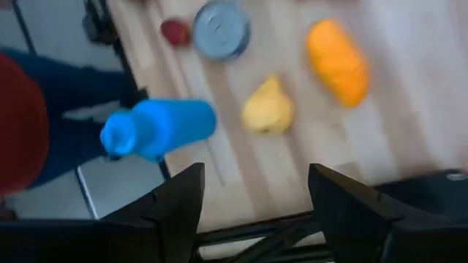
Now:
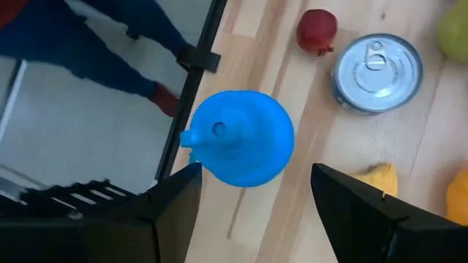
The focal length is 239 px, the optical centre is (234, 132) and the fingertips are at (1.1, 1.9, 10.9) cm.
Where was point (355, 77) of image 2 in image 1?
[212, 41]
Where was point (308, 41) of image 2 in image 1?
[177, 41]
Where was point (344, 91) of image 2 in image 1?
[212, 53]
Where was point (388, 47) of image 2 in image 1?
[213, 9]
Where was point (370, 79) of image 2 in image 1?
[220, 35]
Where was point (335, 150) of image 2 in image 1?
[240, 89]
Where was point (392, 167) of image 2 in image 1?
[271, 74]
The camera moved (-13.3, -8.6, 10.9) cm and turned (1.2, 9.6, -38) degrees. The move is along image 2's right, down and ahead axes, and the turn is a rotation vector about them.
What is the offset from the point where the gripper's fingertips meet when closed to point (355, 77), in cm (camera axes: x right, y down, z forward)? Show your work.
Same point in image 1: (212, 41)
Lens distortion: small
Corrected for the turn = (212, 41) rotated by (-1.2, -9.6, 38) degrees = (234, 39)
Parallax in x = 234 - 355 = -121 px
Pixels from centre = 234 - 234 = 0 px
Depth = (focal length * move right - pixels from centre * move ahead) / parallax = (239 * (-13.3) - 0 * 10.9) / (-121) = (-3178.7 - 0) / (-121) = -3178.7 / (-121) = 26.3 cm
Right of the camera: about 13.4 cm
Down from the camera: about -6.2 cm
From the fingertips = (right, down, depth) - fingertips = (13.4, -6.2, 26.3) - (1.1, 1.9, 10.9) = (12.3, -8.1, 15.4) cm
Between the fingers? no
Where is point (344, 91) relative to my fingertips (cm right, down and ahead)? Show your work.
Same point in image 1: (212, 53)
Lens distortion: small
Corrected for the turn = (212, 53) rotated by (-1.2, -9.6, 38) degrees = (227, 48)
Parallax in x = 227 - 344 = -117 px
Pixels from centre = 227 - 234 = -7 px
Depth = (focal length * move right - pixels from centre * move ahead) / parallax = (239 * (-13.3) - (-7) * 10.9) / (-117) = (-3178.7 - (-76.3)) / (-117) = -3102.4 / (-117) = 26.5 cm
Right of the camera = (x - centre x) * depth / focal length = (344 - 234) * 26.5 / 239 = 12.2 cm
Down from the camera = (y - centre y) * depth / focal length = (91 - 132) * 26.5 / 239 = -4.5 cm
From the fingertips = (right, down, depth) - fingertips = (12.2, -4.5, 26.5) - (1.1, 1.9, 10.9) = (11.1, -6.4, 15.6) cm
Between the fingers? no
